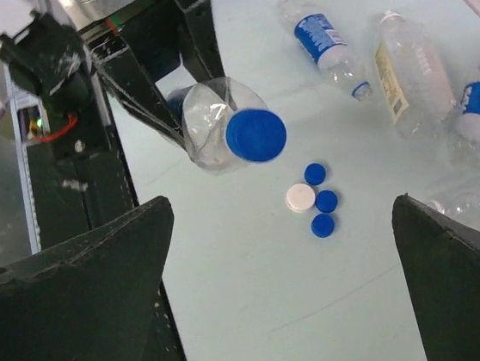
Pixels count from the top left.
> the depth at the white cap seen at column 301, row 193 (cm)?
50.8cm
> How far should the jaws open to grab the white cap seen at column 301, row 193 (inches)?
1.6in
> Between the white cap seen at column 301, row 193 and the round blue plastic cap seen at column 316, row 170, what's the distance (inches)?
1.7in
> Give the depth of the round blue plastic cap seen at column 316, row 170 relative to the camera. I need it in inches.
20.8in
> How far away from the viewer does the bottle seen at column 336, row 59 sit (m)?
0.584m
